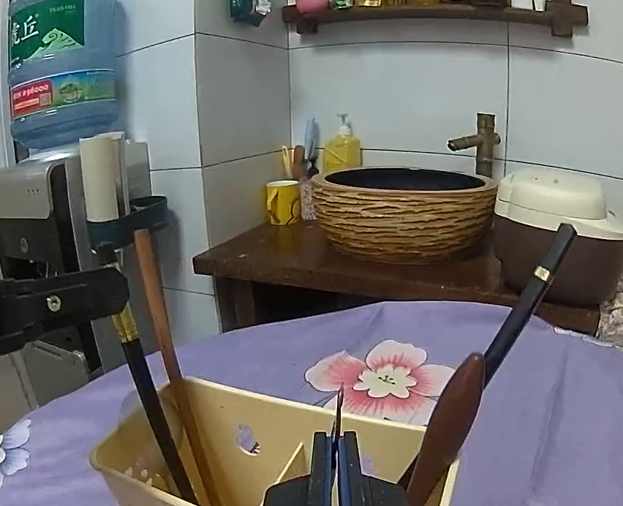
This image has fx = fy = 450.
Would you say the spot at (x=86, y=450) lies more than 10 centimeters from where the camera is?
yes
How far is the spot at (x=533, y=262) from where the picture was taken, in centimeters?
63.3 centimeters
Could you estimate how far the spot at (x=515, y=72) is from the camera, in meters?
0.971 meters
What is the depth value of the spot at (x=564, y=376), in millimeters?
427 millimeters
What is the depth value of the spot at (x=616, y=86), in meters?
0.862 meters
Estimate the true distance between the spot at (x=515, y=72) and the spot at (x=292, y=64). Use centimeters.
60.1 centimeters
